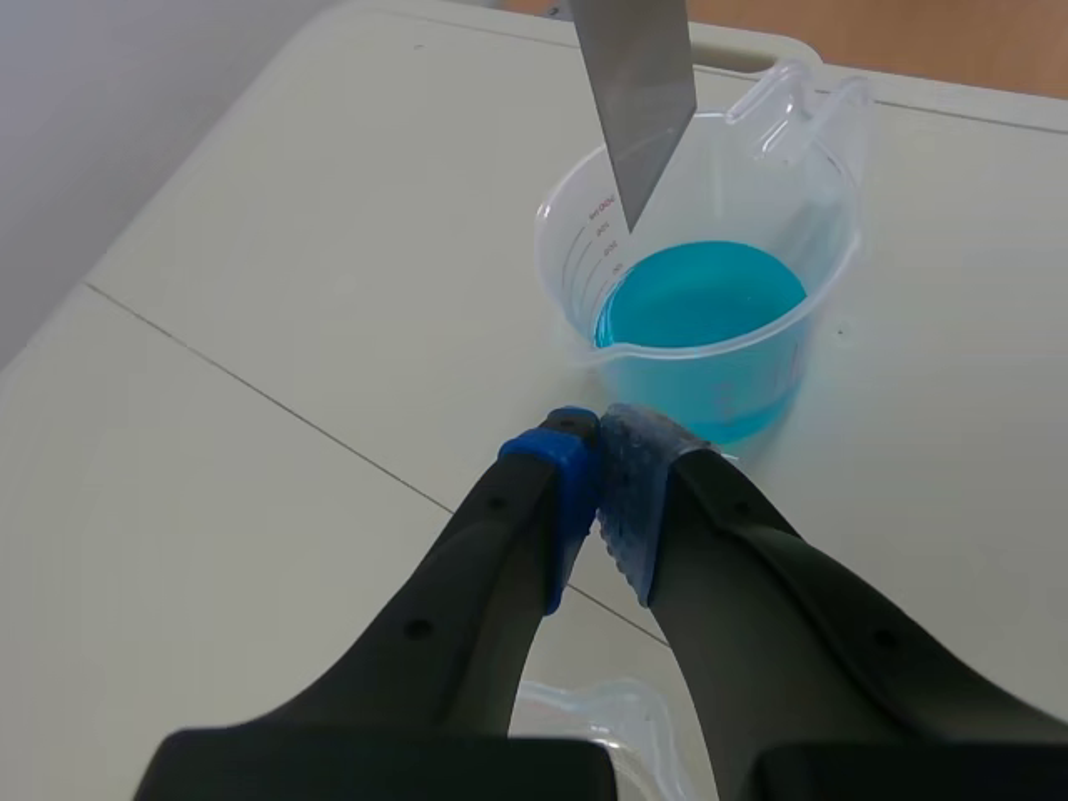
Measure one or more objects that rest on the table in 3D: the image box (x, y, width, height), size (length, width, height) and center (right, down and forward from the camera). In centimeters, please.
clear plastic measuring cup: [536, 62, 335, 380]; [18.0, 9.8, 8.2]; [9.0, -6.3, 24.0] cm

